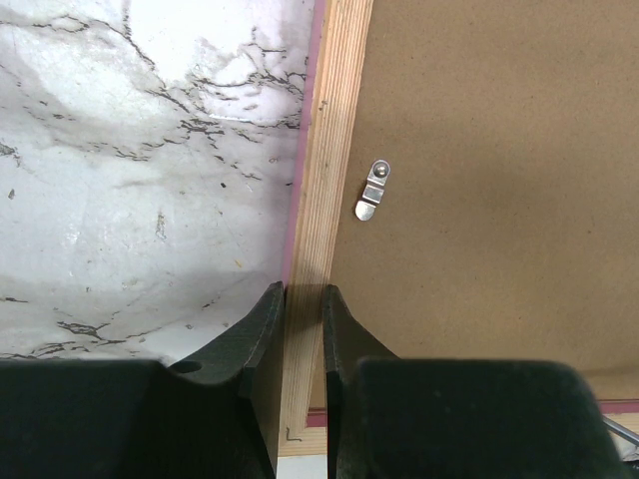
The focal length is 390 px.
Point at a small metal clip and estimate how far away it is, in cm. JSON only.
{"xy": [380, 170], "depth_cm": 15.0}
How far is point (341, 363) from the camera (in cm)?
7.6
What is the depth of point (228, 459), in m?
0.063
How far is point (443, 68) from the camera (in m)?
0.144
